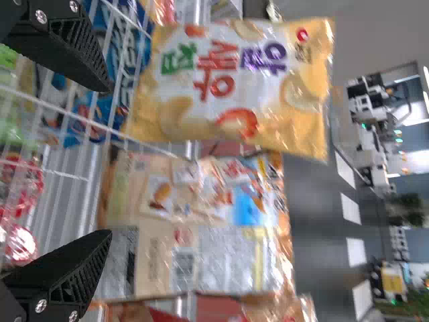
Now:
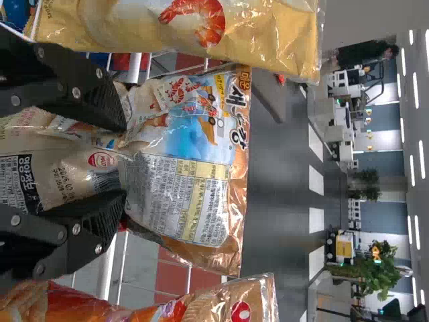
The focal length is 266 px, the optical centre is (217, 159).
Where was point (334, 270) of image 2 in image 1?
[385, 307]
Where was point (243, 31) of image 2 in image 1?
[270, 129]
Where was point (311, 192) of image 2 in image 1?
[347, 222]
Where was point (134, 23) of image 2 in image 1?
[195, 128]
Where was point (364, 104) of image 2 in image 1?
[392, 126]
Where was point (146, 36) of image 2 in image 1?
[203, 135]
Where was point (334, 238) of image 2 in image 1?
[379, 271]
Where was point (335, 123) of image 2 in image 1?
[363, 148]
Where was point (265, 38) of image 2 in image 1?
[286, 133]
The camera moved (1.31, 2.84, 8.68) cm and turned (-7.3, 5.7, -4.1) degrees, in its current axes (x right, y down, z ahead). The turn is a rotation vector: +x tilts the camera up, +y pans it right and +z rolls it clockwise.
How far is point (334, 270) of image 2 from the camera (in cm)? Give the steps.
In image 1: (385, 307)
Lens distortion: small
Corrected for the turn = (385, 307) rotated by (7.3, -5.7, 4.1) degrees = (333, 268)
Disparity in y = 268 − 270 = -2 px, too small to triangulate
Estimated depth ≈ 614.0 cm
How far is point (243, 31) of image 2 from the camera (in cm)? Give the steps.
In image 1: (270, 129)
Lens distortion: small
Corrected for the turn = (270, 129) rotated by (7.3, -5.7, 4.1) degrees = (247, 98)
Disparity in y = 98 − 31 = 67 px
Pixels from centre = 98 − 159 = -61 px
Depth = (focal length × move down − pixels from centre × move ahead) / disparity = (266 × 2.84 − (-61) × 8.68) / 67 = (755.44 − (-529.48)) / 67 = 1284.92 / 67 = 19.2 cm
